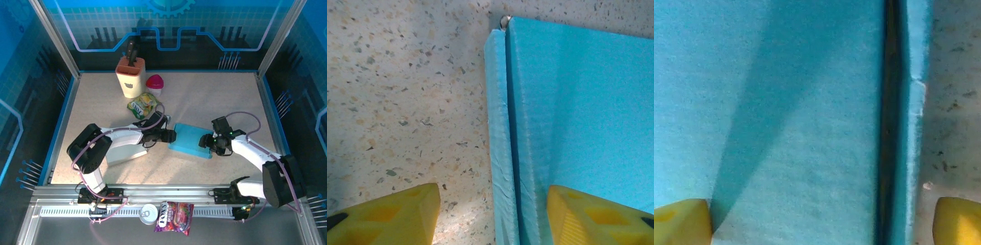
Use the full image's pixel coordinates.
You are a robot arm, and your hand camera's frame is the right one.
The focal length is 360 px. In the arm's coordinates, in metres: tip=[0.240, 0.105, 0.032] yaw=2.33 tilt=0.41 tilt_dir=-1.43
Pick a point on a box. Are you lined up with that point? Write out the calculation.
Box: at (708, 27)
Spot straight below the gripper: (821, 216)
Offset right in the image ≈ -0.032 m
Offset up in the image ≈ 0.049 m
Image right, in the arm's axes = (cos(yaw), sin(yaw)) = (cos(2.33), sin(2.33)) = (-0.688, 0.725)
Image up, in the arm's axes = (-sin(yaw), cos(yaw)) = (-0.725, -0.688)
Move = offset right * image right + offset up * image up = -0.032 * (-0.688, 0.725) + 0.049 * (-0.725, -0.688) = (-0.014, -0.057) m
Target = tip + move = (0.240, 0.105) + (-0.014, -0.057) = (0.226, 0.048) m
Length of the move = sqrt((-0.014)^2 + (-0.057)^2) = 0.059 m
Lined up (within 0.02 m)? 0.059 >= 0.02, so no
